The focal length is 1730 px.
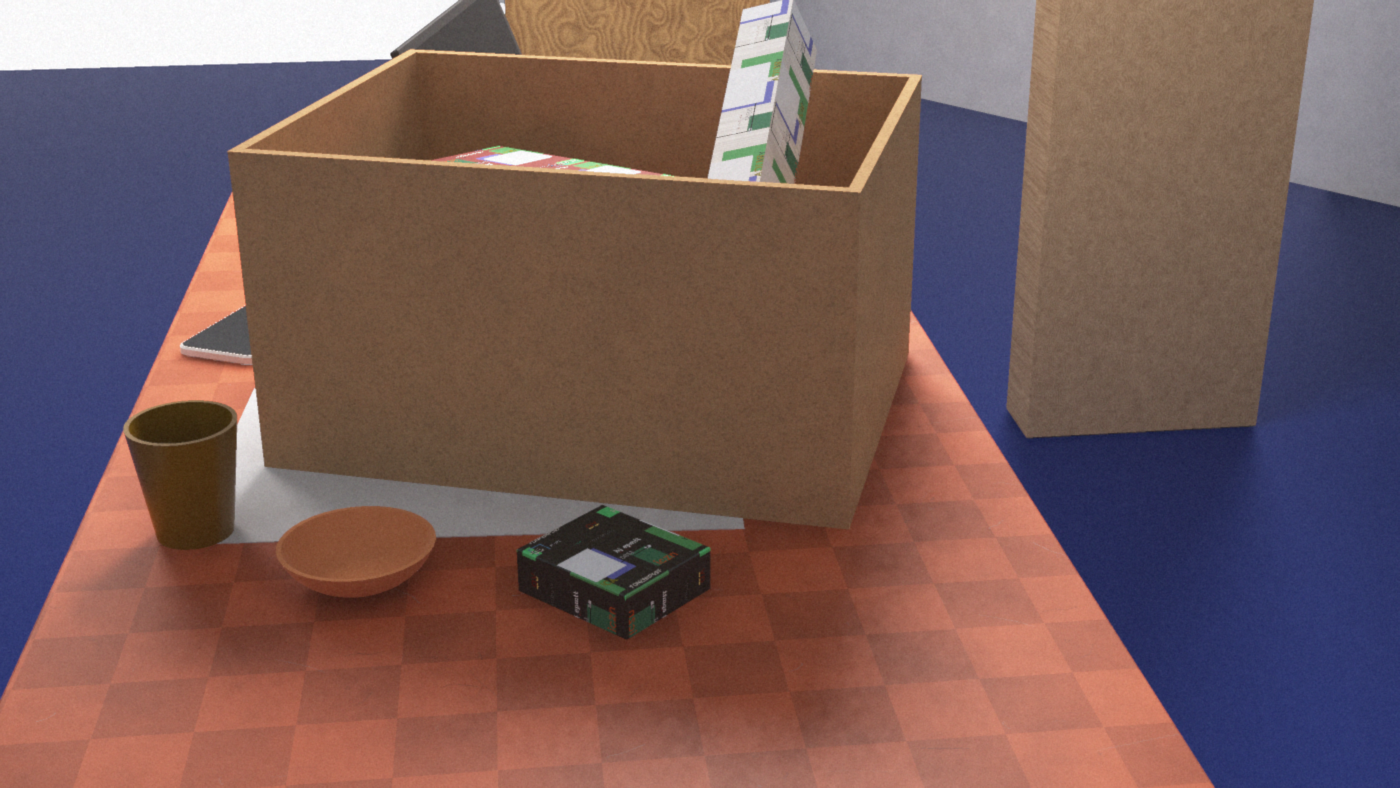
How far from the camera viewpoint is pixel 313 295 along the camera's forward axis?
3.644ft

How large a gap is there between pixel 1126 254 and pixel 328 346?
78.27 inches

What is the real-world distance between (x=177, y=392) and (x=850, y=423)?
1.759 ft

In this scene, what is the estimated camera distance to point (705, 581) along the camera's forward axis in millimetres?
1013

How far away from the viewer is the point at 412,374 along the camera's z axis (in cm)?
111.7

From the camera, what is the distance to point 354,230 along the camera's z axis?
1.08 m

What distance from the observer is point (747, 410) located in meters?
1.07

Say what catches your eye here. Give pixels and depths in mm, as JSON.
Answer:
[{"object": "cup", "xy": [186, 470], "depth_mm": 1037}, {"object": "box", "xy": [765, 97], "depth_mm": 1136}]

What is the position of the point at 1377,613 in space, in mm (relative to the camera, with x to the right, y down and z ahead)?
(957, 310, 2443)

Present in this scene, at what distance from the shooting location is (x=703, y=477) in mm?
1096

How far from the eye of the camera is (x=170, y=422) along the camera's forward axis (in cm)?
108.5

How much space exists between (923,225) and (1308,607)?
1783 millimetres

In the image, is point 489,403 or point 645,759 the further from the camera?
point 489,403

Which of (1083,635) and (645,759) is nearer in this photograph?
(645,759)

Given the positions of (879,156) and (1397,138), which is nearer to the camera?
(879,156)

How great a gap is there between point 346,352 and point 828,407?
317mm

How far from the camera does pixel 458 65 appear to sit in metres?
1.34

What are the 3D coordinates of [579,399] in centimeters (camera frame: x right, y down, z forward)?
(-7.6, 0.3, 109.5)
